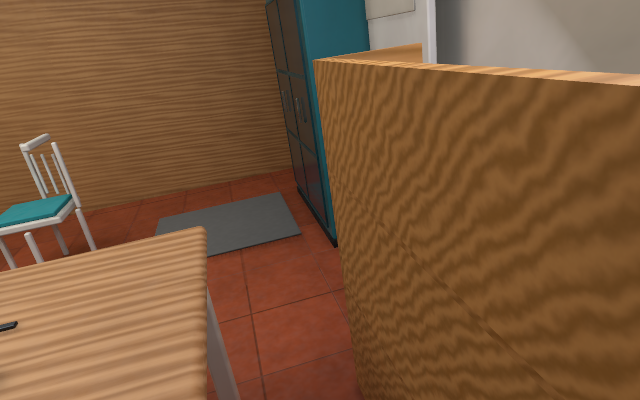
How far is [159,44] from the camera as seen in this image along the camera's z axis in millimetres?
3688

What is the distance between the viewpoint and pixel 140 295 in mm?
993

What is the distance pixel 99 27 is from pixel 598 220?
4165 mm

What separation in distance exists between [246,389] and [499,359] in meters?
1.380

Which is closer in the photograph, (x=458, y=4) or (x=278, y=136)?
(x=458, y=4)

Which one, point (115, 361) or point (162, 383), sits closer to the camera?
point (162, 383)

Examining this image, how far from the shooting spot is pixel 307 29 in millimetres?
2144

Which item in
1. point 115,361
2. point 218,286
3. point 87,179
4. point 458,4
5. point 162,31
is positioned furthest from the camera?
point 87,179

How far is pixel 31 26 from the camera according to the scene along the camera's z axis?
339.6 centimetres

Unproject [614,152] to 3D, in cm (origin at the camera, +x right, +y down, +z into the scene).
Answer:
(22.7, -3.7, 30.7)

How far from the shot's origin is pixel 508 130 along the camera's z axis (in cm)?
41.7

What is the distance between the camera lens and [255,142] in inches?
166.38

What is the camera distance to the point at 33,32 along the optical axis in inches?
134.39

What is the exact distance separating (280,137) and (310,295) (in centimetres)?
242.7

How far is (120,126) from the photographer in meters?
3.837

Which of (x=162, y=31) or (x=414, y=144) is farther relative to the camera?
(x=162, y=31)

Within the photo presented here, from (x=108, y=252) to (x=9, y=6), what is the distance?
3334 millimetres

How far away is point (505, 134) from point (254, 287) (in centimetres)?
209.9

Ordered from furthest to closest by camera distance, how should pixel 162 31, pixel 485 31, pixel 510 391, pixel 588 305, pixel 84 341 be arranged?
pixel 162 31 > pixel 485 31 > pixel 84 341 > pixel 510 391 > pixel 588 305

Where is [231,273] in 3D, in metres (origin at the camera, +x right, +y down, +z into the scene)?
(-0.564, 0.468, 2.533)

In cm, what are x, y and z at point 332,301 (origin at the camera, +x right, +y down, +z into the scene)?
(6.7, 54.3, 212.5)

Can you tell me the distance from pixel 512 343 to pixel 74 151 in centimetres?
425.3

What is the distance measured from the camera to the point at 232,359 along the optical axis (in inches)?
72.16
